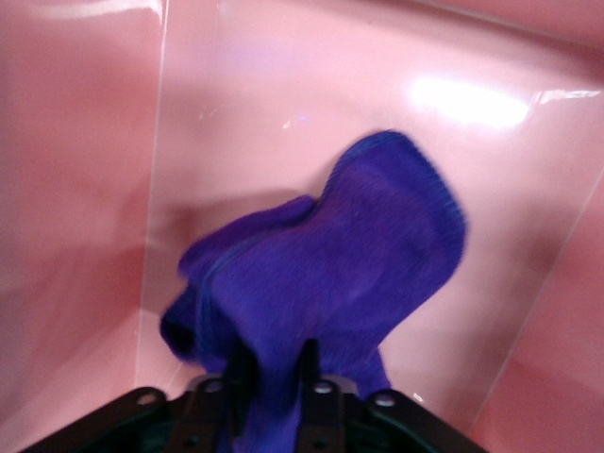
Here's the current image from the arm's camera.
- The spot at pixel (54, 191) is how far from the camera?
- The camera is 119 mm from the spot at pixel (54, 191).
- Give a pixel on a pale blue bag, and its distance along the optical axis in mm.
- This image doesn't seem to have a pale blue bag in it.
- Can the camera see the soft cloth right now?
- yes
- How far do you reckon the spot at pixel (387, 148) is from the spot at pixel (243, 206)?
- Just about 76 mm.
